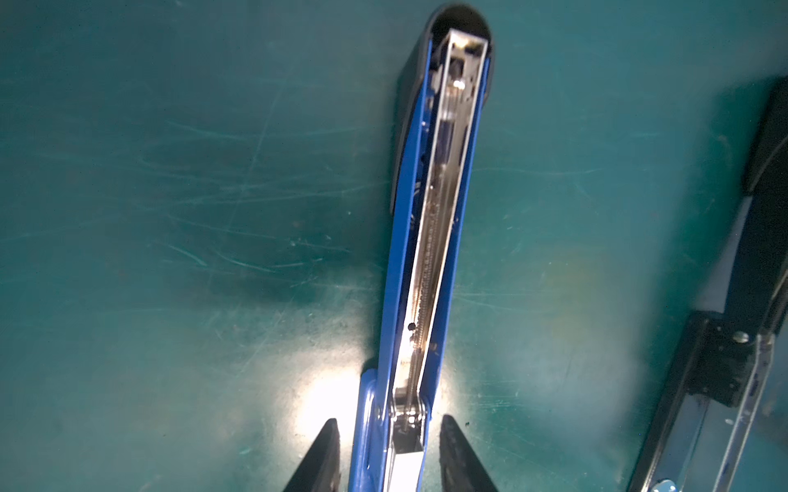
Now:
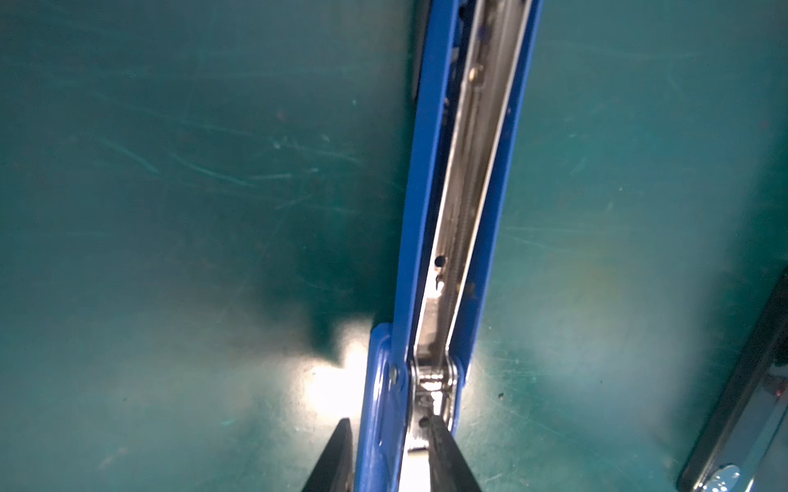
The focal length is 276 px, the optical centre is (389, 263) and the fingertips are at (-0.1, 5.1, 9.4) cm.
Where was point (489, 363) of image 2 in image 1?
[456, 397]
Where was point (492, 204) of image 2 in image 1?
[446, 287]
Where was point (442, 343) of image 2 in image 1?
[413, 387]
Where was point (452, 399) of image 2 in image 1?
[422, 430]
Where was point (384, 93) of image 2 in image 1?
[370, 206]
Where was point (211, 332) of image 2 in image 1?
[235, 380]
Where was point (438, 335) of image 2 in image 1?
[410, 381]
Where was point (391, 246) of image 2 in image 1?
[377, 310]
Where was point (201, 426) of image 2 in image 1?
[223, 455]
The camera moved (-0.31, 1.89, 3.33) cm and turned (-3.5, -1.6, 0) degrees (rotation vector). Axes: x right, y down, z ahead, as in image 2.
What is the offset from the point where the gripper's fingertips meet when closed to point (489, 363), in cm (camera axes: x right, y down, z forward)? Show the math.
Same point in image 1: (456, 397)
Lens distortion: small
Without the rotation = (456, 397) rotated by (3.5, 1.6, 0) degrees = (462, 378)
Shift in x = 462 - 489 = -27 px
Pixels from centre = 462 - 389 = 73 px
Depth = (focal length * move right - pixels from centre * move ahead) / shift = (276 * (-0.31) - 73 * 3.33) / (-27) = (-85.56 - 243.09) / (-27) = -328.65 / (-27) = 12.2 cm
Right of the camera ≈ 4.4 cm
Down from the camera ≈ 4.1 cm
Offset = (right, down, depth) - fingertips = (4.4, 4.1, 12.2) - (-0.1, 5.1, 9.4) = (4.5, -1.0, 2.8) cm
Between the fingers? no
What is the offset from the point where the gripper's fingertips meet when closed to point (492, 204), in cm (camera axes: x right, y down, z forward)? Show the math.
Same point in image 1: (446, 287)
Lens distortion: small, but non-square pixels can throw off triangulation
Depth ≈ 8.9 cm
Right of the camera = (x - centre x) * depth / focal length = (492 - 389) * 8.9 / 276 = 3.3 cm
Down from the camera = (y - centre y) * depth / focal length = (204 - 263) * 8.9 / 276 = -1.9 cm
Offset = (right, down, depth) - fingertips = (3.3, -1.9, 8.9) - (-0.1, 5.1, 9.4) = (3.4, -7.0, -0.5) cm
Between the fingers? no
